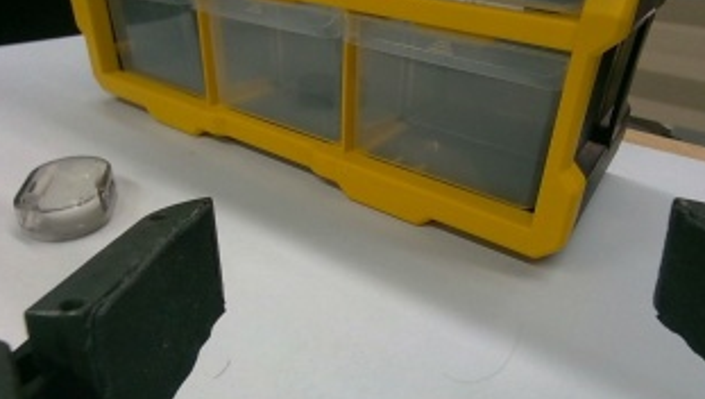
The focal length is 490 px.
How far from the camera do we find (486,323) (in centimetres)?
20.8

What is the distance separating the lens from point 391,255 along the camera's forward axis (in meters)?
0.249

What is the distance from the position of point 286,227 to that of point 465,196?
96 millimetres

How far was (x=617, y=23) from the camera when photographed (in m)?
0.175

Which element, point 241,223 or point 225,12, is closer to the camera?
point 241,223

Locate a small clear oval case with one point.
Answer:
(64, 196)

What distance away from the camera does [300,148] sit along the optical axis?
12.13 inches

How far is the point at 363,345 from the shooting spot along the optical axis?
0.198 meters

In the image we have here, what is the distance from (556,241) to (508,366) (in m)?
0.066

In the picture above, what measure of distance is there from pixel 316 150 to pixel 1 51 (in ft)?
1.474

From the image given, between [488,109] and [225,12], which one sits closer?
[488,109]

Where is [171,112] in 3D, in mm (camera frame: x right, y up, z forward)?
(-133, 65, 374)

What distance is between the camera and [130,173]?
1.041 ft

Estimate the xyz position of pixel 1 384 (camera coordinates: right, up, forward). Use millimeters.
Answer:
(-39, -20, 58)

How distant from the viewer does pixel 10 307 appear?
8.48 inches

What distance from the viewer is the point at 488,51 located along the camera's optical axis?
0.209 metres

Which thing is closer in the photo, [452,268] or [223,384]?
[223,384]

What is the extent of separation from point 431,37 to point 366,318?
130 mm
